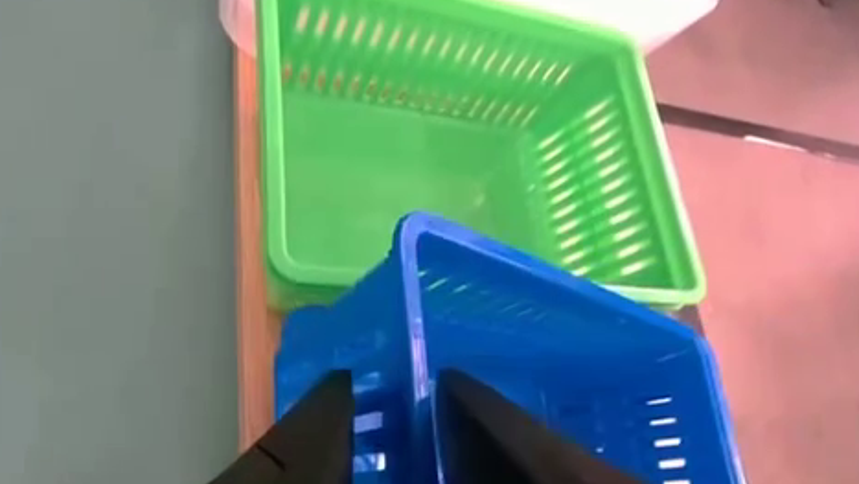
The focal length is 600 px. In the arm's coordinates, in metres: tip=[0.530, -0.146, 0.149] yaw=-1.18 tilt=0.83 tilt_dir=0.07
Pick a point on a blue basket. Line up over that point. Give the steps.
Blue basket: at (468, 306)
Going straight down, the gripper lands at: (415, 405)
Offset right in the image ~ 0.029 m
Offset up in the image ~ 0.036 m
Image right, in the arm's axes = (cos(yaw), sin(yaw)) = (cos(-1.18), sin(-1.18)) = (0.381, -0.925)
Image up, in the arm's axes = (-sin(yaw), cos(yaw)) = (0.925, 0.381)
Move = offset right * image right + offset up * image up = 0.029 * (0.381, -0.925) + 0.036 * (0.925, 0.381) = (0.044, -0.013) m
Goal = tip + move = (0.530, -0.146) + (0.044, -0.013) = (0.574, -0.159) m
Length of the move = sqrt(0.044**2 + (-0.013)**2) = 0.046 m
Lined up to begin with (within 0.02 m)? 0.046 >= 0.02, so no
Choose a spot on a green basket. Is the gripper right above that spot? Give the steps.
Green basket: at (458, 103)
Going straight down, the gripper lands at: (415, 405)
Offset right in the image ~ 0.062 m
Offset up in the image ~ 0.155 m
Image right, in the arm's axes = (cos(yaw), sin(yaw)) = (cos(-1.18), sin(-1.18)) = (0.381, -0.925)
Image up, in the arm's axes = (-sin(yaw), cos(yaw)) = (0.925, 0.381)
Move = offset right * image right + offset up * image up = 0.062 * (0.381, -0.925) + 0.155 * (0.925, 0.381) = (0.167, 0.002) m
Goal = tip + move = (0.530, -0.146) + (0.167, 0.002) = (0.697, -0.144) m
Length of the move = sqrt(0.167**2 + 0.002**2) = 0.167 m
Lined up (within 0.02 m)? 0.167 >= 0.02, so no
